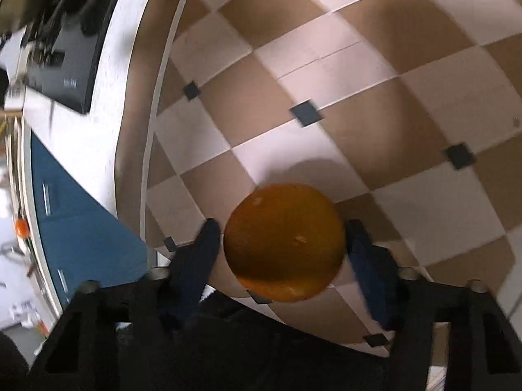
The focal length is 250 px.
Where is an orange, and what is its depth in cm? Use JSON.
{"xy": [284, 236], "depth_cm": 9.1}
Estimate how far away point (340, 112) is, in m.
0.132
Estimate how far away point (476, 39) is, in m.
0.097
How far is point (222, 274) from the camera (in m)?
0.174
